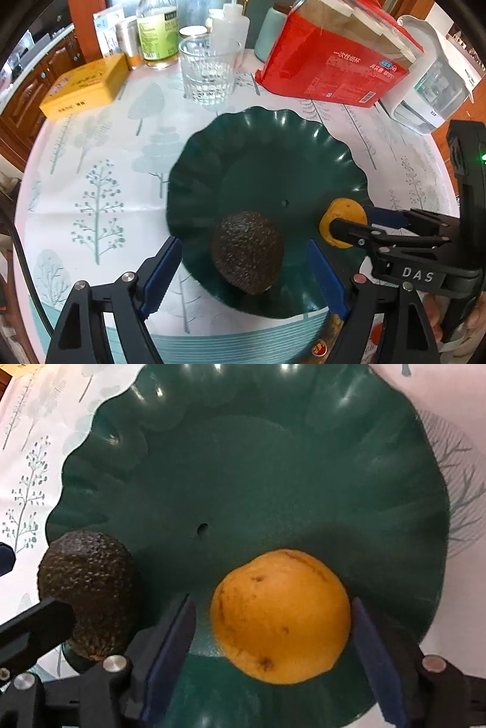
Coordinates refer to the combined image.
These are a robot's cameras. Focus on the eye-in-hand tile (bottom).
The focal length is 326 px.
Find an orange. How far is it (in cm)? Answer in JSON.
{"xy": [280, 617], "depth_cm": 10.5}
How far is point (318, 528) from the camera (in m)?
0.157
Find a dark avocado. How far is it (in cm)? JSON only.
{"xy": [90, 589], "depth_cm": 13.4}
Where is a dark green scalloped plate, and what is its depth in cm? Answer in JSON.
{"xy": [262, 413], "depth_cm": 18.3}
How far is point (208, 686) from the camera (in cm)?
15.1
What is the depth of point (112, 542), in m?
0.157
